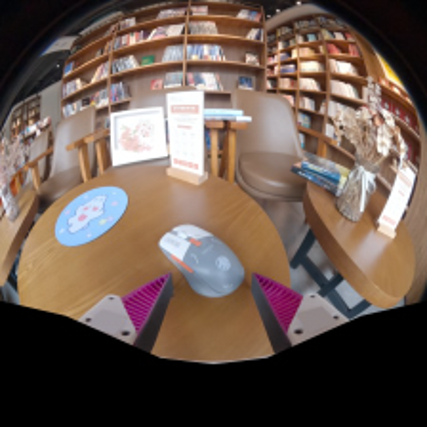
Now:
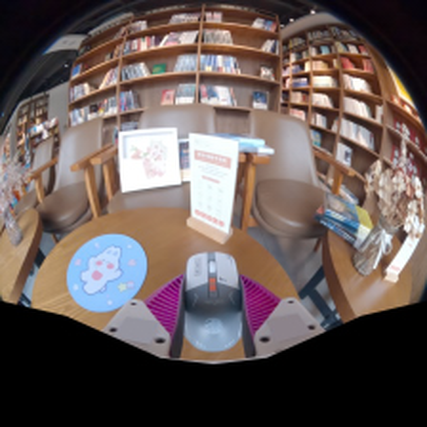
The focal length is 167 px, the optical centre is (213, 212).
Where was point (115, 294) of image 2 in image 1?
[95, 228]
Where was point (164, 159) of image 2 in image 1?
[152, 135]
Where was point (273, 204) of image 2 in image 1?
[255, 169]
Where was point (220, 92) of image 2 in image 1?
[206, 78]
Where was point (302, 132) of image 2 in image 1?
[284, 108]
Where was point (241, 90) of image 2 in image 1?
[227, 76]
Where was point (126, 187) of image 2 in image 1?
[117, 161]
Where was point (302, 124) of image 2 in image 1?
[284, 101]
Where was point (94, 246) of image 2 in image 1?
[83, 198]
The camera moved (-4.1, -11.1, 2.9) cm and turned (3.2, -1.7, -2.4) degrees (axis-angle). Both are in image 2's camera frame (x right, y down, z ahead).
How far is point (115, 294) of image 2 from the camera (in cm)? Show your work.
In image 1: (95, 228)
Lens distortion: too large to triangulate
Depth ≈ 23.2 cm
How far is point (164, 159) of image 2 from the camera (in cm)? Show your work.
In image 1: (152, 135)
Lens distortion: too large to triangulate
Depth ≈ 74.4 cm
